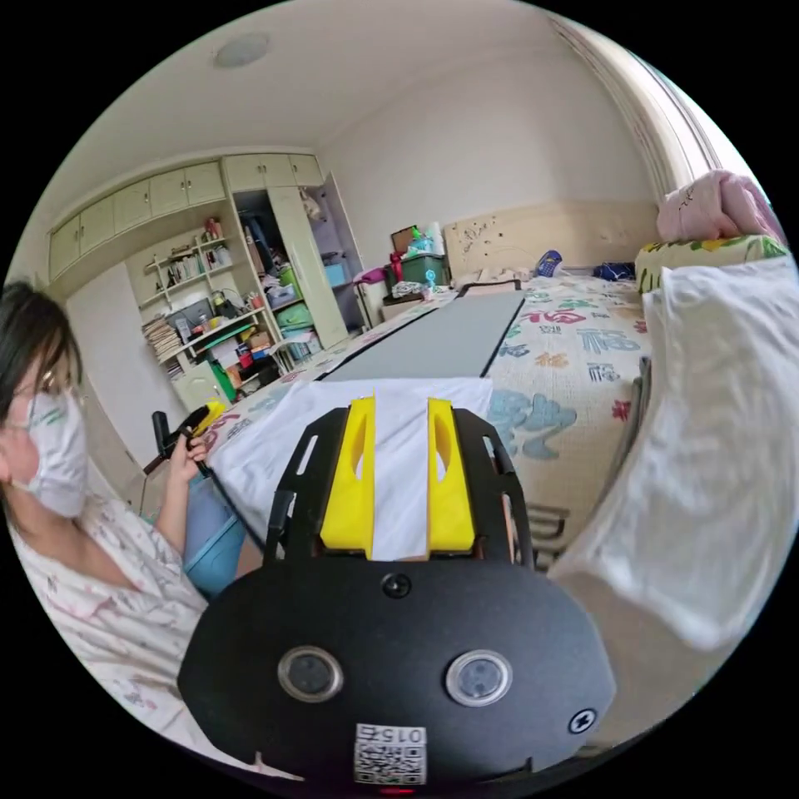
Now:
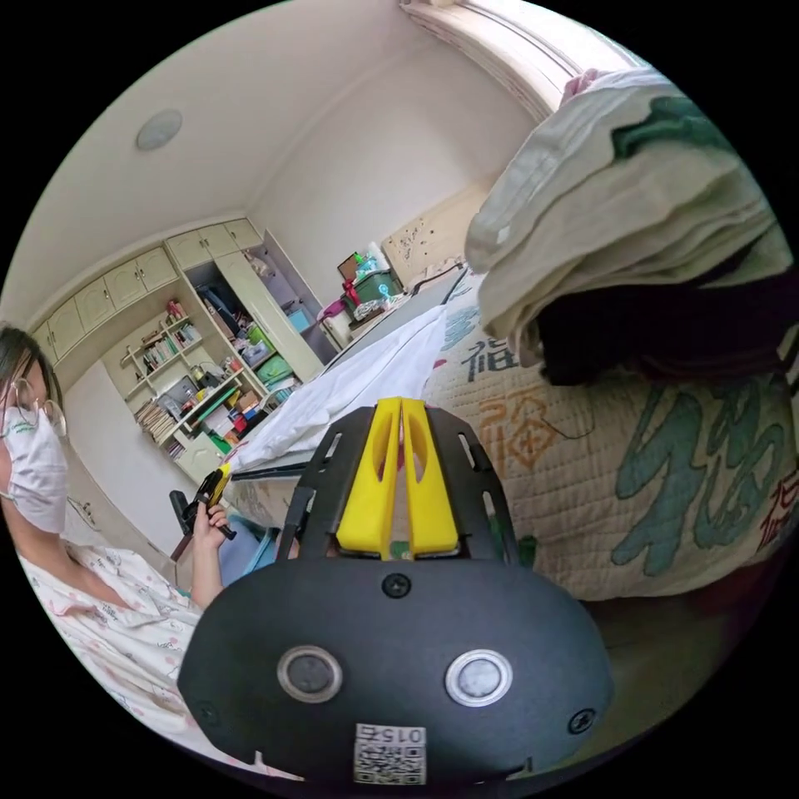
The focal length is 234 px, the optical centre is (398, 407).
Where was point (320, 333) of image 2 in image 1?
[352, 295]
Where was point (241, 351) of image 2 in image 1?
[267, 290]
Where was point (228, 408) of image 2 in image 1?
[238, 342]
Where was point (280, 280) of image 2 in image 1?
[329, 228]
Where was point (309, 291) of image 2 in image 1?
[354, 248]
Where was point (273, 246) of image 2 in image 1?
[332, 191]
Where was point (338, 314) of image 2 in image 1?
[376, 282]
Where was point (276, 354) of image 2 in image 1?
[302, 302]
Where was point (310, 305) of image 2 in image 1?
[351, 261]
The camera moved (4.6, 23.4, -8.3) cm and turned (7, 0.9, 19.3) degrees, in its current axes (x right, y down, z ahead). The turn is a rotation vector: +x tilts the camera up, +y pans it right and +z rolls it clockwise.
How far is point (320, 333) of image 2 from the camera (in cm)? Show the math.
In image 1: (352, 295)
Lens distortion: too large to triangulate
Depth ≈ 418.9 cm
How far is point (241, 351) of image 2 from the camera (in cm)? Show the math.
In image 1: (267, 290)
Lens distortion: too large to triangulate
Depth ≈ 319.3 cm
